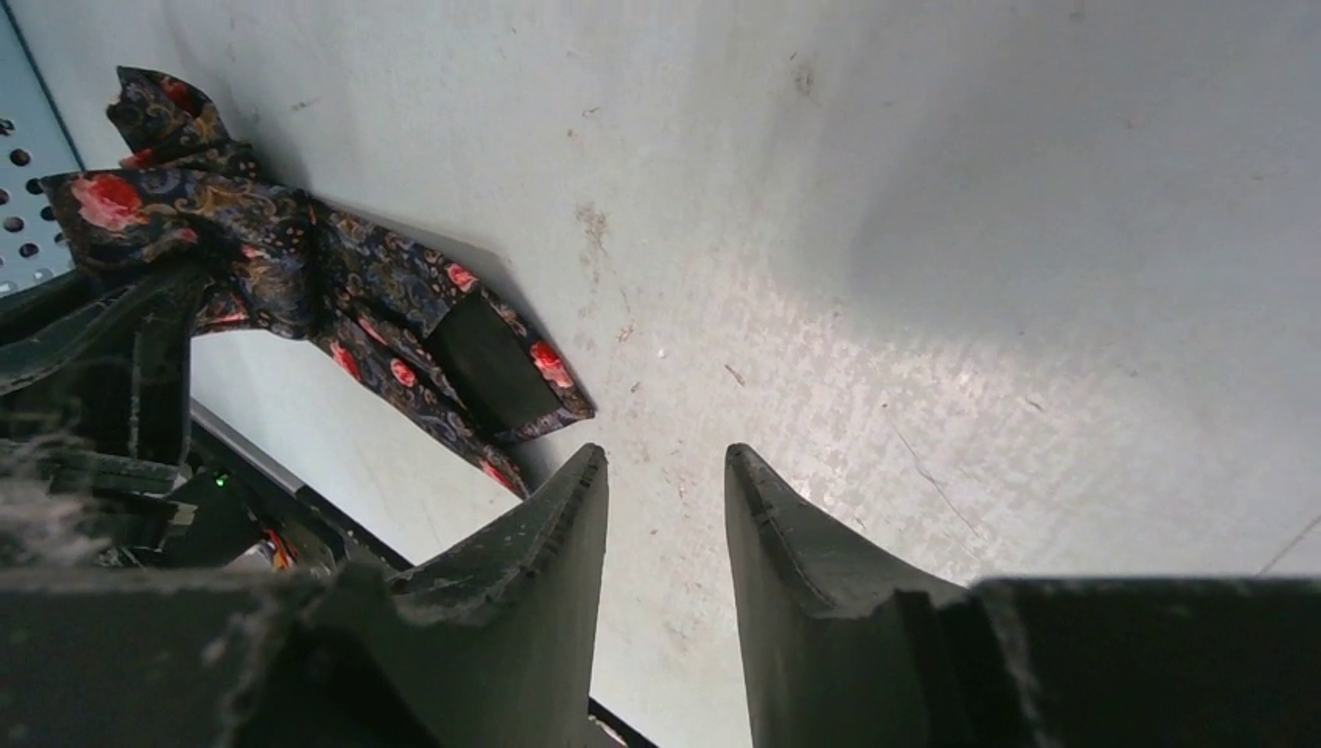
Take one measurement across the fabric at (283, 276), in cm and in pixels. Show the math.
Physical size ≈ 15.9 cm
Edges: (123, 169), (525, 439)
Size in pixels = √((525 - 123)² + (439 - 169)²) = 484 px
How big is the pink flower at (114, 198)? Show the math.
Physical size ≈ 1.9 cm
Edges: (79, 211), (135, 191)
Size in pixels = √((135 - 79)² + (211 - 191)²) = 59 px
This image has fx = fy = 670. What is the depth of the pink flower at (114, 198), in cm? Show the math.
Depth = focal length · physical size / size in pixels = 670 · 1.9 / 59 = 21.6 cm
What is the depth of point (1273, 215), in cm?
10.6
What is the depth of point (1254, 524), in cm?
13.1
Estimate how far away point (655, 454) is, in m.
0.22
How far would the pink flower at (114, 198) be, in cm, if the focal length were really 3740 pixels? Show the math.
Depth = focal length · physical size / size in pixels = 3740 · 1.9 / 59 = 120.4 cm
